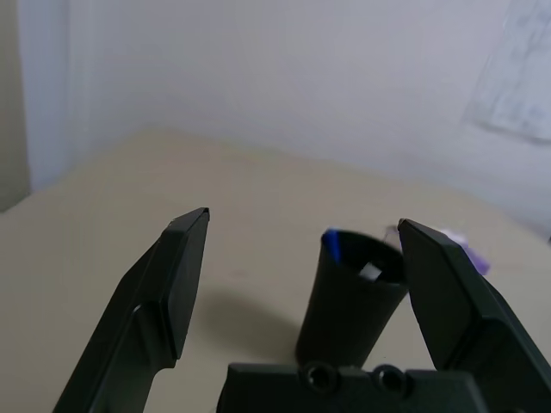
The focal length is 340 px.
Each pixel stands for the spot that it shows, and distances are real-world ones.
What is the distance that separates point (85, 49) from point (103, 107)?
20.0 centimetres

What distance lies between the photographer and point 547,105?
146.3cm

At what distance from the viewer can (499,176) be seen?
1.618 meters

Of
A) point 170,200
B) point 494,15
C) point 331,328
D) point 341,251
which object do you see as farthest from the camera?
point 494,15

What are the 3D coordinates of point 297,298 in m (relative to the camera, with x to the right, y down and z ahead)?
(0.026, 0.105, 0.399)

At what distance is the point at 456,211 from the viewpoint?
100.6 centimetres

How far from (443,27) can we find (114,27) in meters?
1.144

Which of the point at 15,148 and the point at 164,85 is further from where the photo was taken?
the point at 164,85

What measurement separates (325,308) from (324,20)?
1148 mm

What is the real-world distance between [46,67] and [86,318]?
0.768 metres

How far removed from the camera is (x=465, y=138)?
149.7 cm

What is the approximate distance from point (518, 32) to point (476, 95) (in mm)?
258

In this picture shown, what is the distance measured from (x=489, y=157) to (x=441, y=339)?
1780mm

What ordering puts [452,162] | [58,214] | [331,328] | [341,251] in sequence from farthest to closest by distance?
[452,162] → [58,214] → [341,251] → [331,328]

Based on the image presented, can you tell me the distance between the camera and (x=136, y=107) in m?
1.145

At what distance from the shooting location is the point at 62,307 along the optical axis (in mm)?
296

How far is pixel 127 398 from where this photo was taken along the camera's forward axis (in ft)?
0.231

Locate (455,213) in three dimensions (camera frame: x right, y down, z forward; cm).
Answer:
(51.7, 1.3, 97.1)

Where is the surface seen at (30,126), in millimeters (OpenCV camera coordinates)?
(-564, -190, 775)

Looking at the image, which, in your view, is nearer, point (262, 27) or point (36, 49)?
point (36, 49)

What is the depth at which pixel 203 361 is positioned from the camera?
0.928ft

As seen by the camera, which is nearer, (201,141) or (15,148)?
(15,148)

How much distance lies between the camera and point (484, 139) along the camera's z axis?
4.991ft
